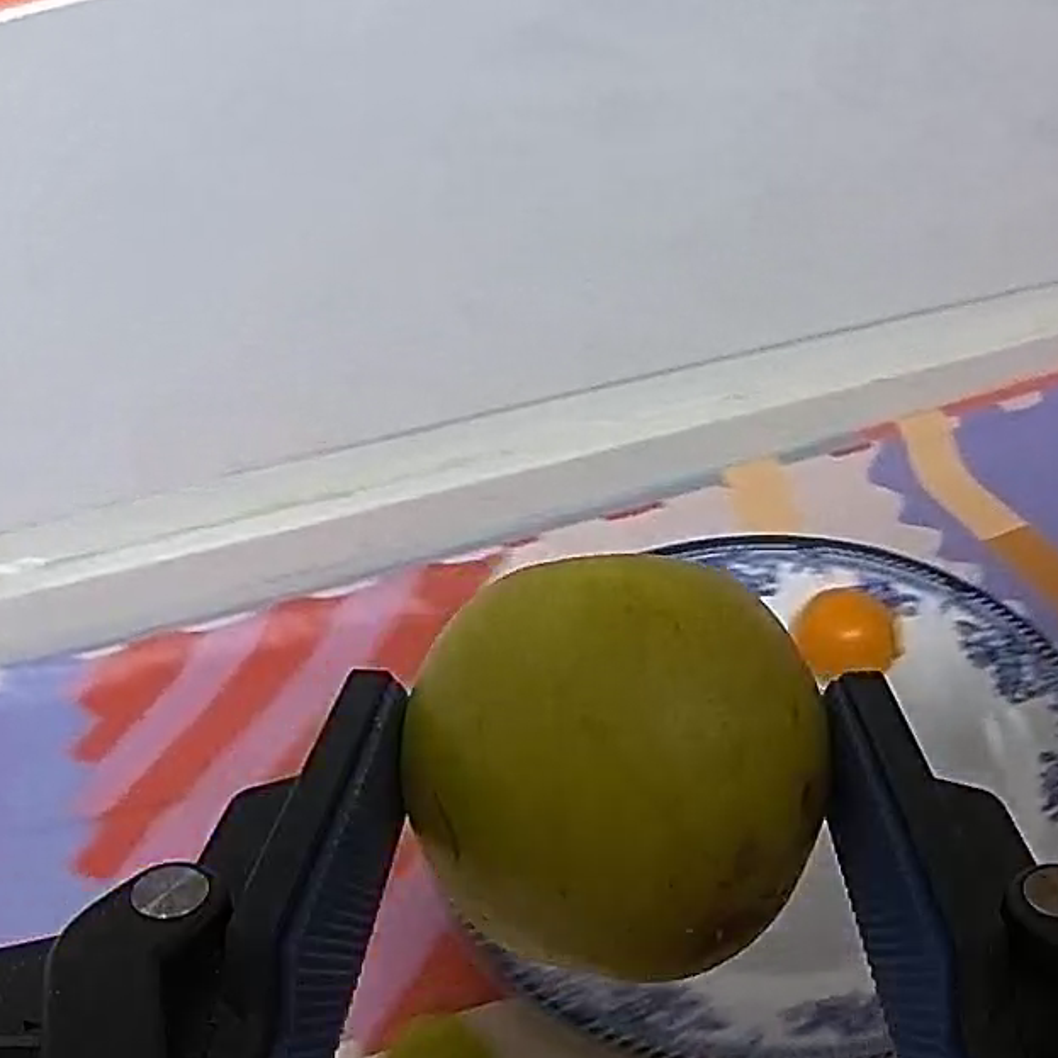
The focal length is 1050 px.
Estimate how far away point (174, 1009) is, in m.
0.062
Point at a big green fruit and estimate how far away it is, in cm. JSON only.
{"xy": [610, 758], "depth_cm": 9.0}
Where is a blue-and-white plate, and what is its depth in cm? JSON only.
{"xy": [997, 703], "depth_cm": 32.7}
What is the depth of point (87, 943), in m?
0.064
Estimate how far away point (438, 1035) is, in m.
0.222
